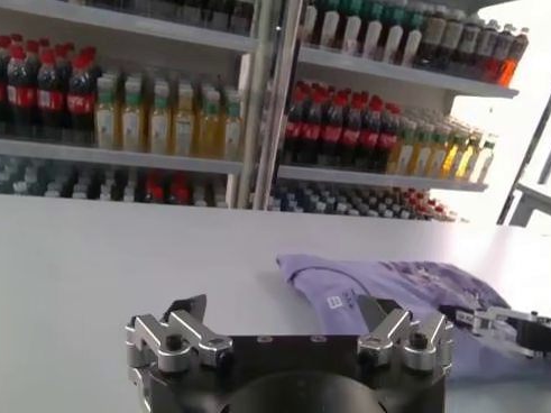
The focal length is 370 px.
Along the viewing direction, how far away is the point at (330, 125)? 122.3 centimeters.
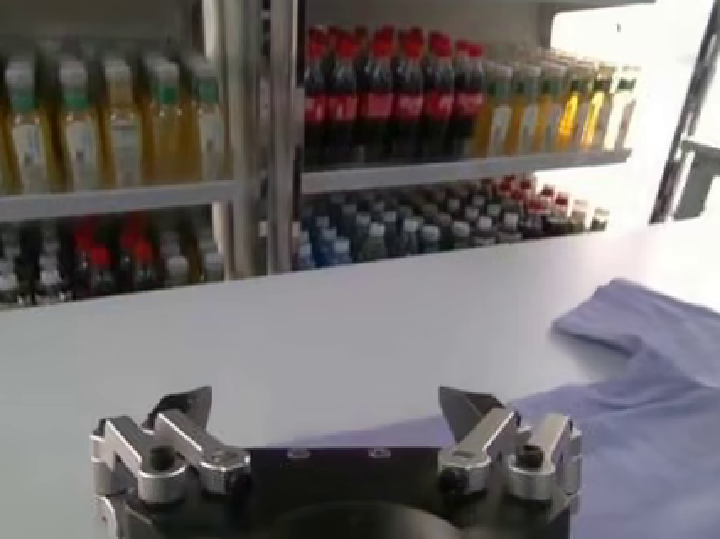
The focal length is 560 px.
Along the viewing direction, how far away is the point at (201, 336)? 40.1 centimeters.
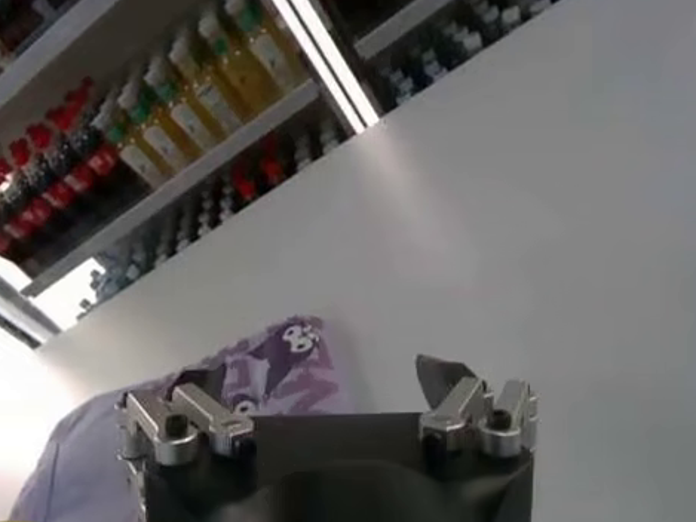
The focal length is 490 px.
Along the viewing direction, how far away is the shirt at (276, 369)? 31.7 centimeters.
